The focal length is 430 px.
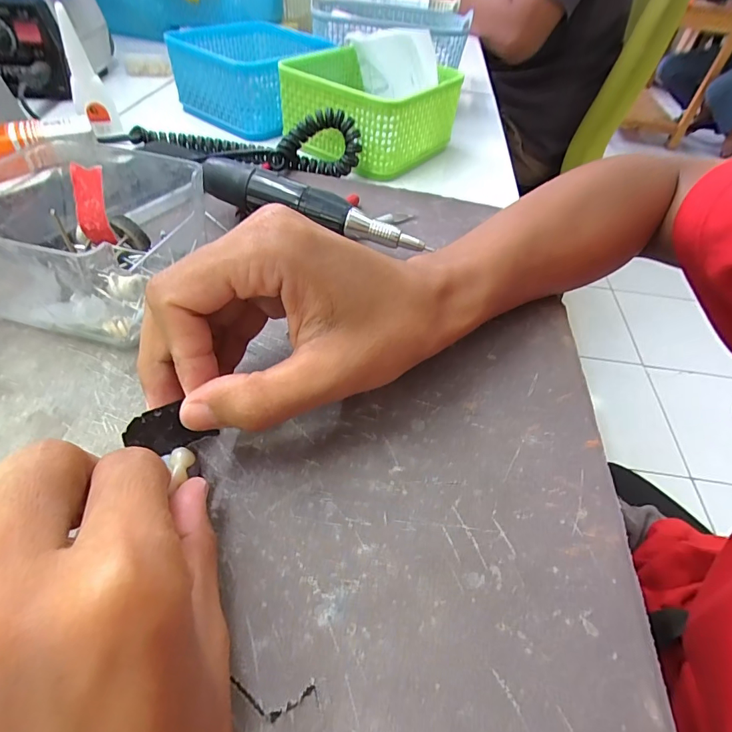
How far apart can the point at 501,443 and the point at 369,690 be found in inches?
4.46

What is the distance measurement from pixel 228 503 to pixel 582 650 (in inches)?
5.42

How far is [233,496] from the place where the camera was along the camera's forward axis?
0.566ft

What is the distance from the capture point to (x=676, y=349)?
52.02 inches

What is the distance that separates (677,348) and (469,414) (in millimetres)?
1439

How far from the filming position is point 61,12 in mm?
326

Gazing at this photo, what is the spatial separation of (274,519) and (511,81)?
1092mm

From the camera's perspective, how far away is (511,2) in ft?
2.522

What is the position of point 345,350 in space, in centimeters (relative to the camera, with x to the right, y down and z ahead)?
(-0.8, -0.6, 15.8)

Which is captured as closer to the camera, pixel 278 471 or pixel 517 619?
pixel 517 619

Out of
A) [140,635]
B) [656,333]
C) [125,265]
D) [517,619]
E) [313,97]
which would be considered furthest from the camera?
[656,333]

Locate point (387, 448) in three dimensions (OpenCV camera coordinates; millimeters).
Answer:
(10, 37, 193)

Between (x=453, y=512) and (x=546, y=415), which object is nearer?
(x=453, y=512)

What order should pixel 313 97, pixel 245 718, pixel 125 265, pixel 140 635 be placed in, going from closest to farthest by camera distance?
pixel 140 635 < pixel 245 718 < pixel 125 265 < pixel 313 97

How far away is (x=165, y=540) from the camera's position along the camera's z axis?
0.094 meters

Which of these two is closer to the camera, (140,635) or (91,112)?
(140,635)

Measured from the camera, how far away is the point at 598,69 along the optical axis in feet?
3.062

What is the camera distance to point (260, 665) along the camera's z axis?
136 millimetres

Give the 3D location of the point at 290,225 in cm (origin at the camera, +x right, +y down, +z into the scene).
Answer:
(-2.6, -4.9, 14.7)

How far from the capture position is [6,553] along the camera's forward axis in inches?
3.26

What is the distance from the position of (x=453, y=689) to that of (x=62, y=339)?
23.4cm

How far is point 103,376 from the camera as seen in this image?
8.19 inches

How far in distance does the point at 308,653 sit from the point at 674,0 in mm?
1133
